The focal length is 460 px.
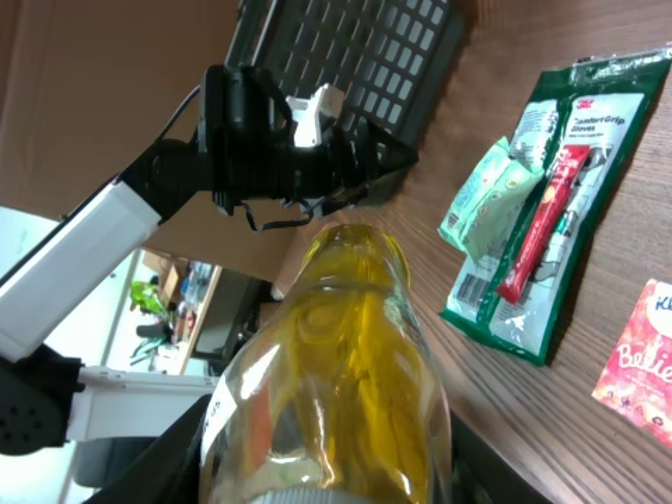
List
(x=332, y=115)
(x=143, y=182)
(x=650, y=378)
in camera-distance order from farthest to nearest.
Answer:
(x=332, y=115) > (x=143, y=182) > (x=650, y=378)

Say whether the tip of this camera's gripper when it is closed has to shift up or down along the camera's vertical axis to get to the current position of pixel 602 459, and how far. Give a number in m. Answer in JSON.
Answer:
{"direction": "down", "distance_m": 0.121}

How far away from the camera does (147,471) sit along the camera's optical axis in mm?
63

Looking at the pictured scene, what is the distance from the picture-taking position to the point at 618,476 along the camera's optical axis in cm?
33.1

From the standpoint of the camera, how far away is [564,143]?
43.0cm

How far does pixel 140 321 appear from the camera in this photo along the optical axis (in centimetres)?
270.0

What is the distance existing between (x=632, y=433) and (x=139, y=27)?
90.0 cm

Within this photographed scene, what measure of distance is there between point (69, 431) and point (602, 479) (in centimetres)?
43.8

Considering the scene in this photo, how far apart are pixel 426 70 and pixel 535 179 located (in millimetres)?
288

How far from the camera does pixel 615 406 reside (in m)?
0.239

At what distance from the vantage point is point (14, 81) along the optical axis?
761 mm

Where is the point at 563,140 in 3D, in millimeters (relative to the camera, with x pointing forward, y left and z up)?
(433, -215, 105)

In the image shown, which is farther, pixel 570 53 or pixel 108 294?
pixel 108 294

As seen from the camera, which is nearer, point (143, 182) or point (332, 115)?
point (143, 182)

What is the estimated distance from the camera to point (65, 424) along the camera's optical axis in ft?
1.249

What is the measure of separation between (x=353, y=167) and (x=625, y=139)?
237 millimetres

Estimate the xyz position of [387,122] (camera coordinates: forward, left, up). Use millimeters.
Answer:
(651, -73, 185)

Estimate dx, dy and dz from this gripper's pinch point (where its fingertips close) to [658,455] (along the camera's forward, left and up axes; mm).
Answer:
(218, -223, -104)

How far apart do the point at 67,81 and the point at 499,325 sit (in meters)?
0.811

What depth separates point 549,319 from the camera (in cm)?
39.8

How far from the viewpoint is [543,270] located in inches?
16.16

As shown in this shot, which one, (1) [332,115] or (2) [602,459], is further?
(1) [332,115]

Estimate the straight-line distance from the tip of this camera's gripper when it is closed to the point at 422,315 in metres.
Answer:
0.489

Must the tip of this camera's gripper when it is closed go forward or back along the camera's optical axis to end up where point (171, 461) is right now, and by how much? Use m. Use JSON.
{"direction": "back", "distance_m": 0.030}

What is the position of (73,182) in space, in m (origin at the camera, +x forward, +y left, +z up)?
(0.854, 0.505, 0.133)

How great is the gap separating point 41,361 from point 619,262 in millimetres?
500

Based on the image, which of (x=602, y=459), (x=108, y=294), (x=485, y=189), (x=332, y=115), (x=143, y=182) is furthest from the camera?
(x=108, y=294)
